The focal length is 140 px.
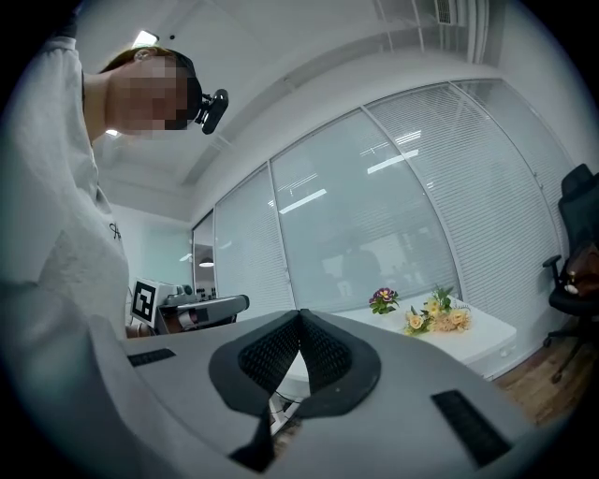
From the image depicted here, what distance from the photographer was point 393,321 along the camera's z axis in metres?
0.415

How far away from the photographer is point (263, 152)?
145.0 centimetres

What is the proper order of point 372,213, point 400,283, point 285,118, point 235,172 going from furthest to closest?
point 235,172
point 285,118
point 372,213
point 400,283

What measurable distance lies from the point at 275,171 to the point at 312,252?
2.919ft

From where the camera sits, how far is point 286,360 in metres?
0.083

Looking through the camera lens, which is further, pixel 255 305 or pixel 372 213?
pixel 255 305

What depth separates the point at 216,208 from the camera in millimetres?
1791

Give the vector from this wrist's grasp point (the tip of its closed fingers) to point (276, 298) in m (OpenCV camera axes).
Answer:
(-0.189, 0.423, 0.974)

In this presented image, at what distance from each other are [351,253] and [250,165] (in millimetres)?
1491

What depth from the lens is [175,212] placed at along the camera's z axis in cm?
205.9

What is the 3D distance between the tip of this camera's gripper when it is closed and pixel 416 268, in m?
0.872

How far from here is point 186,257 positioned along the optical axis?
2000mm

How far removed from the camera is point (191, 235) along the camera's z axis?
2.170m

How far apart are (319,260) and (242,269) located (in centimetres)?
80.2

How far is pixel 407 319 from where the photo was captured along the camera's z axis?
0.356 metres

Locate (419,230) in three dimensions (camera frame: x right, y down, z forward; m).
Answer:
(0.686, -0.052, 0.681)

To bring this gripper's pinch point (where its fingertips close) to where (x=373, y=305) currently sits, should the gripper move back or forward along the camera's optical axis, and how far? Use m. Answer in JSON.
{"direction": "forward", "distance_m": 0.349}

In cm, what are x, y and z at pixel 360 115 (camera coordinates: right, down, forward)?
(52.2, -108.7, 95.3)

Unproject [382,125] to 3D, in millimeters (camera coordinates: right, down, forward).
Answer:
(635, -891, 843)

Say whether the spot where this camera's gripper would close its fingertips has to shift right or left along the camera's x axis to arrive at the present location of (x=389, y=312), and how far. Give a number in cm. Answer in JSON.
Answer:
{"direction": "right", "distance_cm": 32.0}

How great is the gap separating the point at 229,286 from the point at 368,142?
185.5cm

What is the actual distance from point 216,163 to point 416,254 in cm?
289.4

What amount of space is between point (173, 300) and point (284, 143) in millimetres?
1581

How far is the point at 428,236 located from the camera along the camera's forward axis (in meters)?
0.651

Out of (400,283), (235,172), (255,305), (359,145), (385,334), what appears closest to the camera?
(385,334)

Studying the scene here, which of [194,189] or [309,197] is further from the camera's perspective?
[194,189]

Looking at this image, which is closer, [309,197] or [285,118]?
[309,197]
